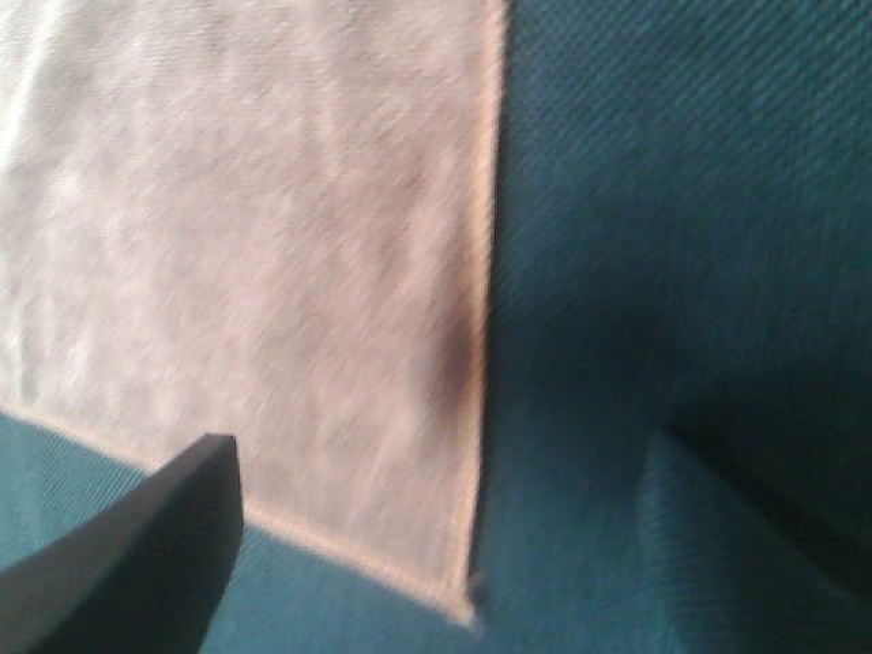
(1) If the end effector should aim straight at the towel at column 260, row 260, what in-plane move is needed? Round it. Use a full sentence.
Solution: Getting the TCP in line with the towel at column 260, row 260 takes 4 cm to the left and 2 cm up.
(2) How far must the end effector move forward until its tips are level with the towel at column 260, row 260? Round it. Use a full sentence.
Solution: Only counting the approach direction, the towel at column 260, row 260 is forward of the fingertip plane by 7 cm.
